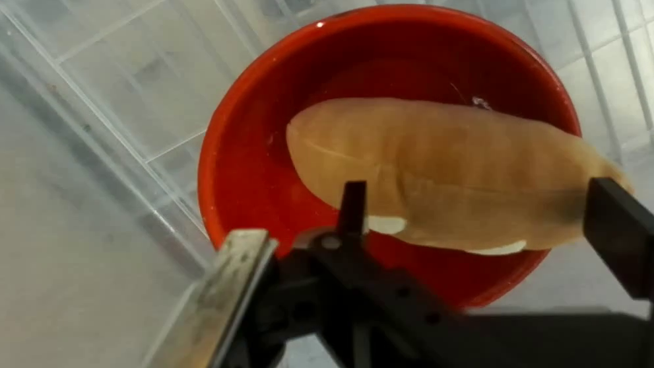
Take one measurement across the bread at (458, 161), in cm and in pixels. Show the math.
Actual size ~ 5.3 cm
Edge pixels: (447, 247), (466, 106)
Size in the image = sqrt((466 - 447)**2 + (247 - 106)**2) = 142 px
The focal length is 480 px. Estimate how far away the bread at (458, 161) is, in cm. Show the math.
Distance = focal length * actual size / size in the image = 480 * 5.3 / 142 = 17.9 cm
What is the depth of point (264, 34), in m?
0.228
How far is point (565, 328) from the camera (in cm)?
9.2
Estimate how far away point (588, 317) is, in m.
0.096
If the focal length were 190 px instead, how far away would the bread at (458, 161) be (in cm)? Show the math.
Distance = focal length * actual size / size in the image = 190 * 5.3 / 142 = 7.1 cm
